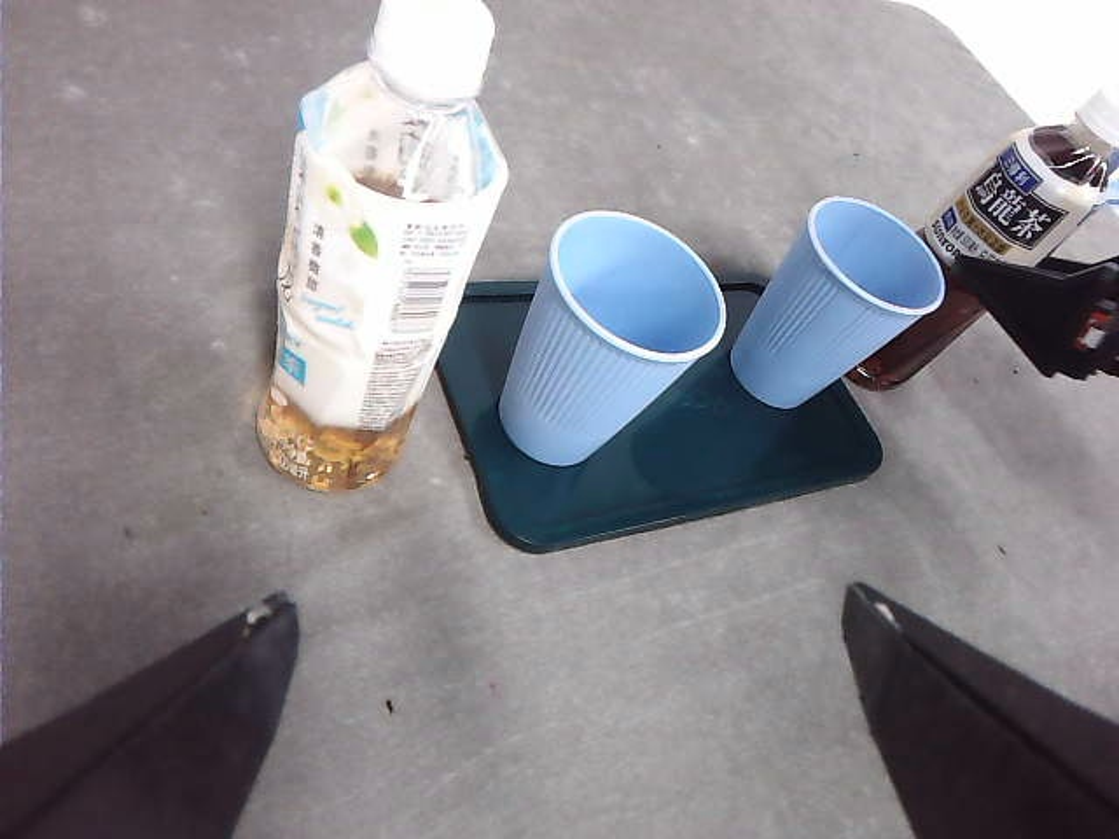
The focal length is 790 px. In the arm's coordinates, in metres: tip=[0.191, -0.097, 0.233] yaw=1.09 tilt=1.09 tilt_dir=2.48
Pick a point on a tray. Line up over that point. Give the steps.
Tray: pixel (577, 526)
Going straight down, the gripper lands: below the picture
Offset right in the picture: about 0.073 m
Offset up in the picture: about 0.153 m
Picture right, in the arm's axes = (cos(yaw), sin(yaw)) = (cos(1.09), sin(1.09)) = (0.462, 0.887)
Picture up, in the arm's axes = (-sin(yaw), cos(yaw)) = (-0.887, 0.462)
Move = offset right * picture right + offset up * picture up = 0.073 * (0.462, 0.887) + 0.153 * (-0.887, 0.462) = (-0.102, 0.135) m
New position = tip + move = (0.191, -0.097) + (-0.102, 0.135) = (0.089, 0.038) m
Distance to move = sqrt((-0.102)^2 + 0.135^2) = 0.169 m
Lined up already (within 0.02 m)? 0.169 >= 0.02, so no
